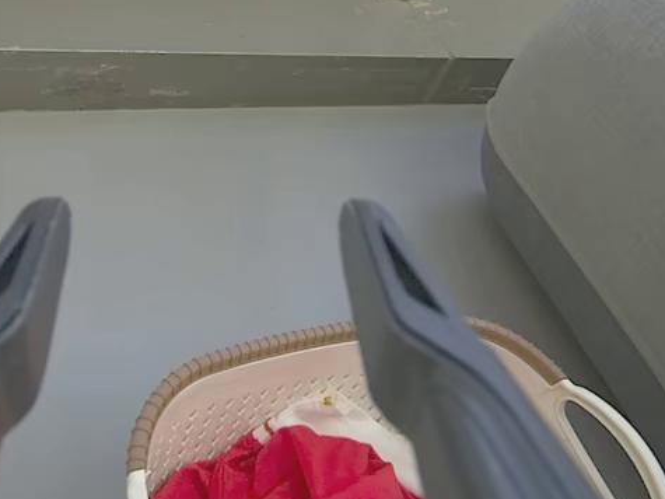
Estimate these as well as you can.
Am I right that the surface at <143, 238> is closer to the camera than the basket at <207, 402>, or not? Return a boolean.
false
Which one's further back, the surface at <200, 81> or the surface at <119, 400>? Answer in a sentence.
Measured from the camera, the farther of the surface at <200, 81> and the surface at <119, 400> is the surface at <200, 81>.
What depth would a depth sensor at the camera report for the surface at <105, 60> (inches)? Answer in a sentence.
In camera coordinates, the surface at <105, 60> has a depth of 23.7 inches.
How much farther away does the surface at <317, 87> sit than the surface at <210, 374> (inches)? Answer in a sentence.
Depth-wise, the surface at <317, 87> exceeds the surface at <210, 374> by 15.0 inches.
What depth does the camera see the surface at <420, 77> at (inches)? Answer in a sentence.
The depth of the surface at <420, 77> is 31.7 inches.
Report the point-to-point distance between the basket at <207, 402> and the surface at <420, 77>. [inches] Answer in a sentence.
The Euclidean distance from the basket at <207, 402> to the surface at <420, 77> measures 20.9 inches.
